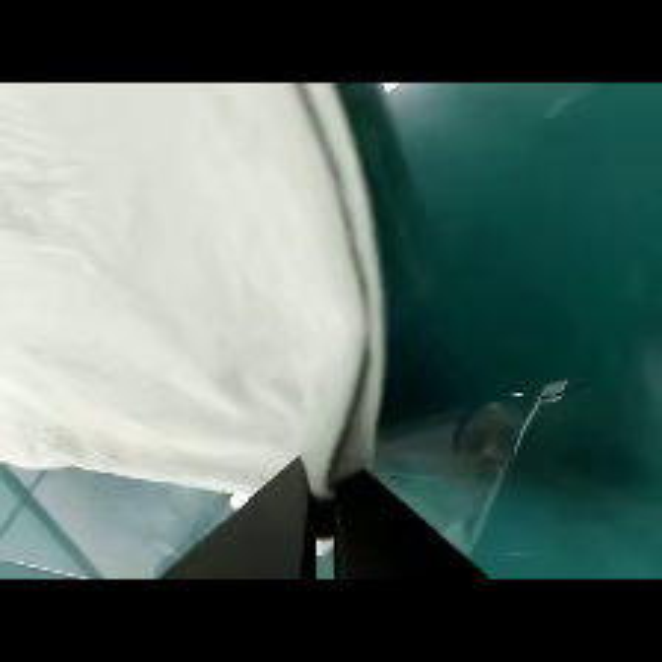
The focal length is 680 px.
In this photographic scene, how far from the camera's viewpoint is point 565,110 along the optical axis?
123 millimetres

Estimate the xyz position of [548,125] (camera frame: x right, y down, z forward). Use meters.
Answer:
(0.048, -0.045, 0.126)

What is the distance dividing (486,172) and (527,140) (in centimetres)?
1.0

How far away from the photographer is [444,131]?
5.25 inches

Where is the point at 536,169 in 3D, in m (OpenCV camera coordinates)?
(0.048, -0.038, 0.132)

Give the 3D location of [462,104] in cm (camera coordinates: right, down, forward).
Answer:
(3.3, -5.0, 12.9)

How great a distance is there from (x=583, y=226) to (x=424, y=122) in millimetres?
38

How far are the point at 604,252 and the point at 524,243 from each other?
0.017 meters

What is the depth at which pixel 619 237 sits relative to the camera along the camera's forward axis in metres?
0.134

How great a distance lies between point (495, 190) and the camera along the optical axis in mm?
138

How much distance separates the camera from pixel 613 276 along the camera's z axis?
139mm

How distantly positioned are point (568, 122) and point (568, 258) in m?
0.028

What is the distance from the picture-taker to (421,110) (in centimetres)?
13.3

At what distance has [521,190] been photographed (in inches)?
5.34

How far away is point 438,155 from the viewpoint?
0.443ft

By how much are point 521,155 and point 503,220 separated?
0.012 m

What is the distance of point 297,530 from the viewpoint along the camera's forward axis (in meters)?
0.122
